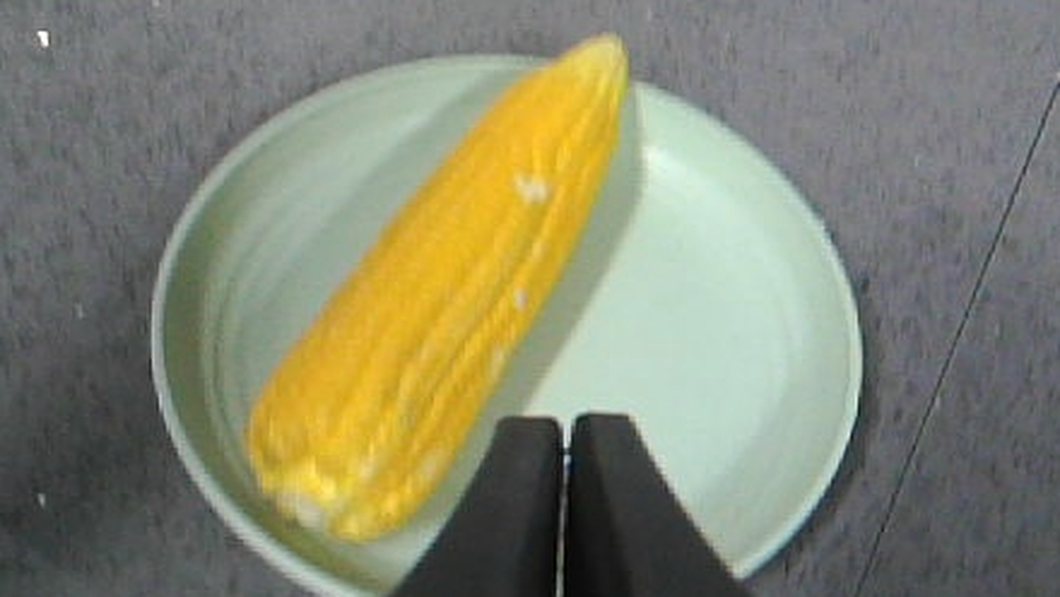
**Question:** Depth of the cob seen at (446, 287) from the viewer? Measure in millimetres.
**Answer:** 309 mm

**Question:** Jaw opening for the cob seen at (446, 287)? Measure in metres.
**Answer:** 0.047 m

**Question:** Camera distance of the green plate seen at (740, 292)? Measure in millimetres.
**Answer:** 366 mm

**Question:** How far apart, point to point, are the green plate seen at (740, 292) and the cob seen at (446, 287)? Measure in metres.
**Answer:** 0.102 m

